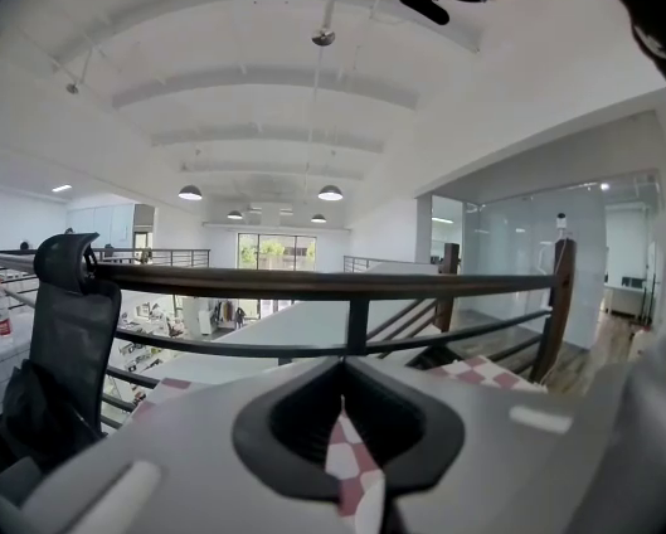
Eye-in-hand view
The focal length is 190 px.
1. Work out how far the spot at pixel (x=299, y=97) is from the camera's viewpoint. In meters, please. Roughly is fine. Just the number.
2.5
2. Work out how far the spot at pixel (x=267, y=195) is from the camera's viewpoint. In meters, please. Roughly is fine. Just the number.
5.2
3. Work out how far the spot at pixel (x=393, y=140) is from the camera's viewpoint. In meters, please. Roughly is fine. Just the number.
3.4
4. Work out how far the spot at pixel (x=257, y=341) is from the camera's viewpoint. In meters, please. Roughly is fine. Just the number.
1.8
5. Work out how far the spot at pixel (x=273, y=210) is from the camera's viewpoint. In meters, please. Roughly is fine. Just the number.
5.2
